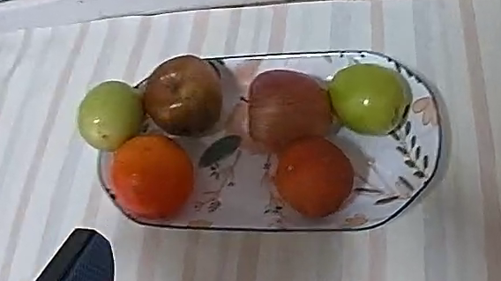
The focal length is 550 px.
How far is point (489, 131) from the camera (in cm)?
42.2
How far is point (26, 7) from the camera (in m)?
0.561
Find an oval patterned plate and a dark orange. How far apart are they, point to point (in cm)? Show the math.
Oval patterned plate: at (394, 166), depth ≈ 40.8 cm
Dark orange: at (149, 173), depth ≈ 38.3 cm
Difference across the image ≈ 18.1 cm
Depth difference = 40.8 - 38.3 = 2.5 cm
Distance = sqrt(difference across the image^2 + depth difference^2) = sqrt(18.1^2 + 2.5^2) = 18.3 cm
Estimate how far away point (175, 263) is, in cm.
39.7
